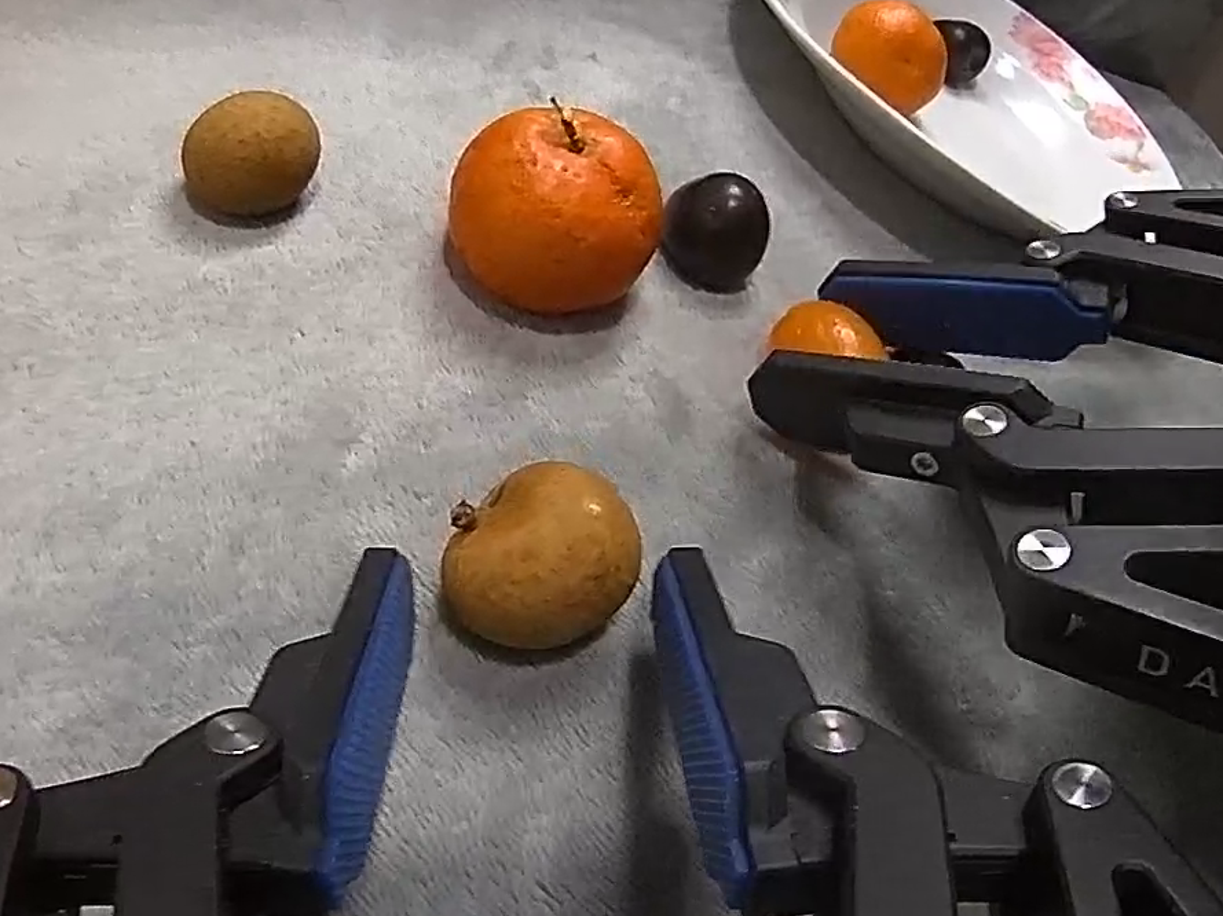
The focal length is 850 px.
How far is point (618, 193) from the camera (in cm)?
15.0
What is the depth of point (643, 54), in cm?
23.2
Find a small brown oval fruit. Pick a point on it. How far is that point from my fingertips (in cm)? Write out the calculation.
Where the fingertips would meet: pixel (532, 574), depth ≈ 13.1 cm
Small brown oval fruit: pixel (546, 560), depth ≈ 11.1 cm
Forward = object depth - fingertip depth = 11.1 - 13.1 = -2.0 cm
Right of the fingertips ≈ 0.2 cm
Down from the fingertips ≈ -0.7 cm
Total distance = √(forward² + right² + down²) = √((-2.0)² + 0.2² + (-0.7)²) = 2.1 cm
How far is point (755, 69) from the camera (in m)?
0.247
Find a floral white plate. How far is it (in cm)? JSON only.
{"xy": [1028, 150], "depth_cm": 26.7}
